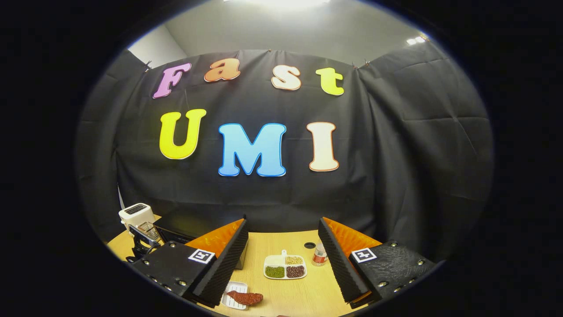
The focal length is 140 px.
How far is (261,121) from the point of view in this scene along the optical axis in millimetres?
707

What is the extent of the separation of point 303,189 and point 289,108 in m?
0.506

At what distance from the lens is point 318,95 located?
769 mm

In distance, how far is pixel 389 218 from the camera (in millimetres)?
540

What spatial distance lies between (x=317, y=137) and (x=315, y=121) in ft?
0.350

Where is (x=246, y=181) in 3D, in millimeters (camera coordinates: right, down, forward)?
(-176, 115, 687)

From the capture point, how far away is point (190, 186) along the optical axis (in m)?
0.644

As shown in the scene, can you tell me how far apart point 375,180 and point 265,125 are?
73.7 cm

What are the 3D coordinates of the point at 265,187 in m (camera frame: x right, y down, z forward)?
(-0.082, 0.150, 0.696)

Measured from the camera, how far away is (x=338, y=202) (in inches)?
28.88

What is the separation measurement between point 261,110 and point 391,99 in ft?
2.653

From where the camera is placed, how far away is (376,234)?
0.592m

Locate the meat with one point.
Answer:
(246,298)

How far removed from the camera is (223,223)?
0.650m

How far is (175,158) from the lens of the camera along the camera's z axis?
625mm
